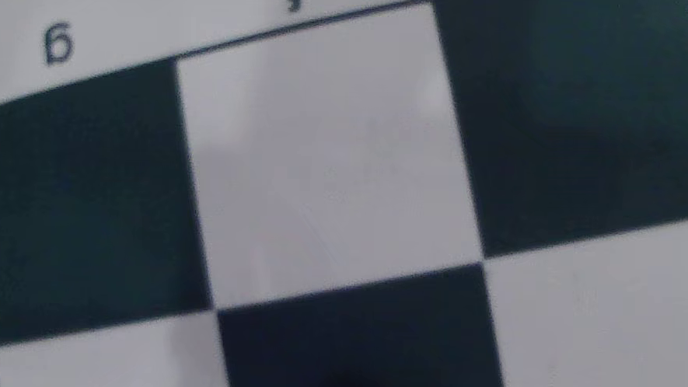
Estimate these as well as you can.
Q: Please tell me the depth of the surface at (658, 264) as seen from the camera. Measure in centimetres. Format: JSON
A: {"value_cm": 12.0}
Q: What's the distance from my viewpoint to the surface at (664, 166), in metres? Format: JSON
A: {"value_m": 0.122}
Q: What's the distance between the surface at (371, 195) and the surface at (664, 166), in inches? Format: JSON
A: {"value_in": 1.6}
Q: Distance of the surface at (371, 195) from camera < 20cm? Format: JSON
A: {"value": true}
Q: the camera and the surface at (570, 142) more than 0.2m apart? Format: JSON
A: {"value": false}
